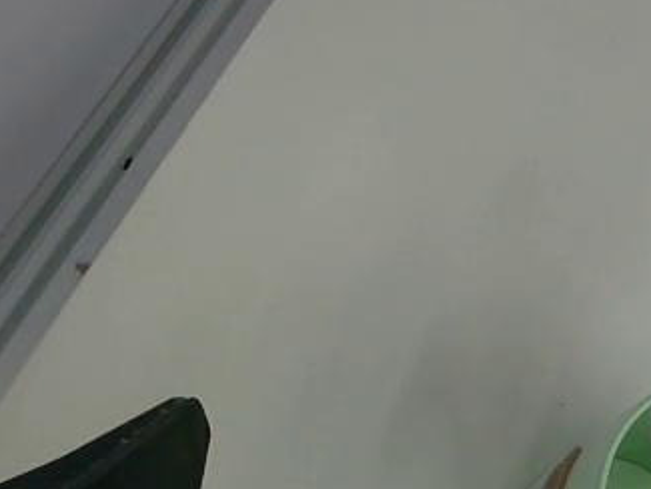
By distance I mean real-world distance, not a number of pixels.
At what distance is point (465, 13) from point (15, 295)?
33.4cm

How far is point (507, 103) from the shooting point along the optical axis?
500 millimetres

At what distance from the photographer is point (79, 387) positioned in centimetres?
42.1

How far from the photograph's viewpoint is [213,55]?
52.8 centimetres

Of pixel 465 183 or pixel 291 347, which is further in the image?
pixel 465 183

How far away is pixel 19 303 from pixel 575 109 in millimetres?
357

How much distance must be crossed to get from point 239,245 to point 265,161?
57mm

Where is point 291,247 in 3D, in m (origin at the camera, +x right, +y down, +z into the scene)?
(-0.018, 0.002, 0.456)

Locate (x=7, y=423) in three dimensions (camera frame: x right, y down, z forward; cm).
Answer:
(-16.1, 9.2, 41.2)

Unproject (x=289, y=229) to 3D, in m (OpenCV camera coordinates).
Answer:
(-0.020, -0.008, 0.461)

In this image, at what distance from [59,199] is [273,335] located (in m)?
0.168

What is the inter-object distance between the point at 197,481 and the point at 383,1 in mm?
446

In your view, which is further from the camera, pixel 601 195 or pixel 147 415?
pixel 601 195

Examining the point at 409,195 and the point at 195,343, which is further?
the point at 409,195

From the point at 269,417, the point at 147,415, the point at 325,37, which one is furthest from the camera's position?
the point at 325,37

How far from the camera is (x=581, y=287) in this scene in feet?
1.451

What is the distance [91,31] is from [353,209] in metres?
0.194

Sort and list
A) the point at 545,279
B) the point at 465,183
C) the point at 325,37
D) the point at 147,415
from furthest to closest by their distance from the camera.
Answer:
1. the point at 325,37
2. the point at 465,183
3. the point at 545,279
4. the point at 147,415

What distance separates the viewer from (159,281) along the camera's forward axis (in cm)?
44.7

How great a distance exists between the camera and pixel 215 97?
50.3 centimetres

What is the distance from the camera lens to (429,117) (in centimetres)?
49.5

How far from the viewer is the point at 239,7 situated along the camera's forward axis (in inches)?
21.69

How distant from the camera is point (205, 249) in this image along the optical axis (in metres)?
0.456
